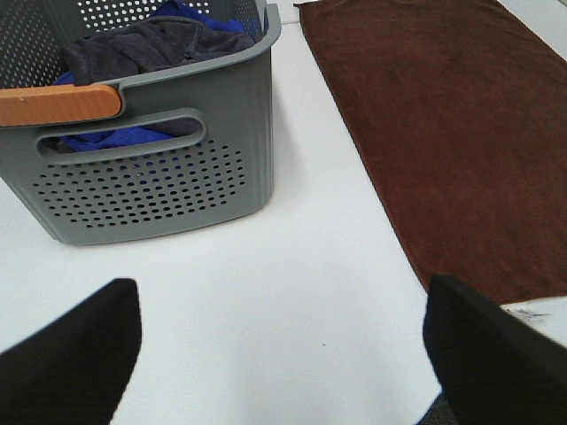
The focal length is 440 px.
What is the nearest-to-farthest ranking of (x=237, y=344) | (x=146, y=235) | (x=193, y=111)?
(x=193, y=111) < (x=237, y=344) < (x=146, y=235)

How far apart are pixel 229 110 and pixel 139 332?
237 millimetres

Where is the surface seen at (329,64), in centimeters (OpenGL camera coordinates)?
(6.8, 18.6, -63.1)

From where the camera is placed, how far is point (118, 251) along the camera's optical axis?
0.43m

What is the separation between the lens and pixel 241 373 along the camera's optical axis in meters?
0.35

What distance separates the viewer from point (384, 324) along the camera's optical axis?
37.5 centimetres

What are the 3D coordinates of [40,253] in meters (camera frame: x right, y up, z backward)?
(-0.237, -0.059, -0.433)

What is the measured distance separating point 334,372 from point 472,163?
0.28m

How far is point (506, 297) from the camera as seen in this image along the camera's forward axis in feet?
1.27

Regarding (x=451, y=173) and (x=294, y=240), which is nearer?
(x=294, y=240)

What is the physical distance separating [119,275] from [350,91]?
369 mm

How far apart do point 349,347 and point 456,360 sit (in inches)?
10.81

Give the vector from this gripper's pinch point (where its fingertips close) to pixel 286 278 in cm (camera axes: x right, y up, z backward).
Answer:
(0.5, -4.8, -28.5)

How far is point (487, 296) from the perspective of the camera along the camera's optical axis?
1.271 feet

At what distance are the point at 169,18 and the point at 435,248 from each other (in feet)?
1.41

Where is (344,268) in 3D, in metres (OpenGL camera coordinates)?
(0.059, -0.071, -0.411)

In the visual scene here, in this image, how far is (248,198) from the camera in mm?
427

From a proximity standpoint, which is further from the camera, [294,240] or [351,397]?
[294,240]

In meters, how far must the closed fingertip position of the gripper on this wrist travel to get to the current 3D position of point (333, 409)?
0.25

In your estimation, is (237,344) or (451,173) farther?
(451,173)

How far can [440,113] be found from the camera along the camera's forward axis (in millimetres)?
552

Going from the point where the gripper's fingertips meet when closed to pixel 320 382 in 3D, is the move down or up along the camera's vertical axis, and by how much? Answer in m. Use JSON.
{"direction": "down", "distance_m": 0.117}

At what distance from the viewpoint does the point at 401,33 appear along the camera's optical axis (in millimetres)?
679

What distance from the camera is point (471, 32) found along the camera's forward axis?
67.5 centimetres

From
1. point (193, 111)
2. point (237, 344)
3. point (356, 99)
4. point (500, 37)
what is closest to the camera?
point (193, 111)

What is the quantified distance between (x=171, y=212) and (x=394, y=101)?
1.079 feet

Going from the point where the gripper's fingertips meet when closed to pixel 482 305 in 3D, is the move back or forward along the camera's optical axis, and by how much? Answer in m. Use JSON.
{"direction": "back", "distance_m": 0.021}
